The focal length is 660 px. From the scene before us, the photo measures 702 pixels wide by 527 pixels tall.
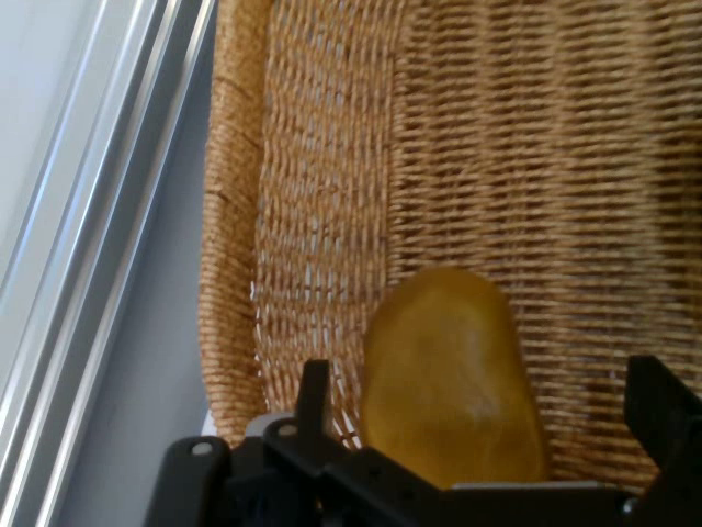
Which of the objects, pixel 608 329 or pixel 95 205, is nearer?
pixel 608 329

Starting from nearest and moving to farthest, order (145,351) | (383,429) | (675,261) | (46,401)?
(383,429) < (675,261) < (46,401) < (145,351)

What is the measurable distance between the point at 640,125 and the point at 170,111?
0.30 m

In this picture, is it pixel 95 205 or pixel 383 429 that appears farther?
pixel 95 205

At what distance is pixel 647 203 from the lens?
24.3 cm

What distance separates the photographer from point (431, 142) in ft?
0.92

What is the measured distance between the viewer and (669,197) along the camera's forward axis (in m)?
0.24

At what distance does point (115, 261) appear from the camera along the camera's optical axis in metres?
0.42

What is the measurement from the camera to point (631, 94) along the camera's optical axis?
0.830 ft

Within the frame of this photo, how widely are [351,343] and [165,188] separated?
9.16 inches

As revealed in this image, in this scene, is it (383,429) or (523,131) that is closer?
(383,429)

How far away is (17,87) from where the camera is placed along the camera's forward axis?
1.502ft

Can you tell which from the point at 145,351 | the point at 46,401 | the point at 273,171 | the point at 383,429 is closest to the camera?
the point at 383,429

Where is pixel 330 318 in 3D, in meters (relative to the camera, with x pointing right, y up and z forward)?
(-0.008, -0.022, 0.265)

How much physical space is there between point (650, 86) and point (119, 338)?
34.1 cm

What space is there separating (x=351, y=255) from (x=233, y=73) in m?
0.08

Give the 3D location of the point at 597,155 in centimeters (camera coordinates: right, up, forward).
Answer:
(9.4, 4.1, 25.4)

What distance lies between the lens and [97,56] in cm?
43.2

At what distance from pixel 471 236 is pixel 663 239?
0.07 metres

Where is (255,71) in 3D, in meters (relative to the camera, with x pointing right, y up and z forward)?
(-0.037, 0.073, 0.255)

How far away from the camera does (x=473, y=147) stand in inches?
10.79

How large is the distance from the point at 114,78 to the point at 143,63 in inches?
0.80

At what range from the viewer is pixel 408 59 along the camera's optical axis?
29.0 centimetres
